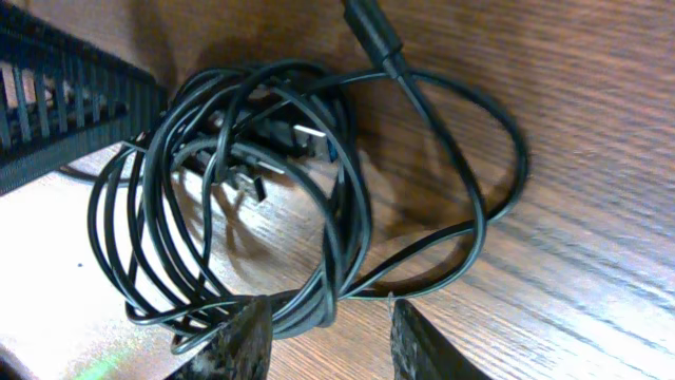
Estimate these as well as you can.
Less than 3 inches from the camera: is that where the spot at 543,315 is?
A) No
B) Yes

A

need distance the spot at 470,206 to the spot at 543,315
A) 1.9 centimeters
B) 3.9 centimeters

B

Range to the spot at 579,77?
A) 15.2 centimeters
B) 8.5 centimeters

B

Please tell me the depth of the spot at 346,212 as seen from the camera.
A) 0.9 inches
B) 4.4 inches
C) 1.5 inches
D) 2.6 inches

B

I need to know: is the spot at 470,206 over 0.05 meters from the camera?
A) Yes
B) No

A

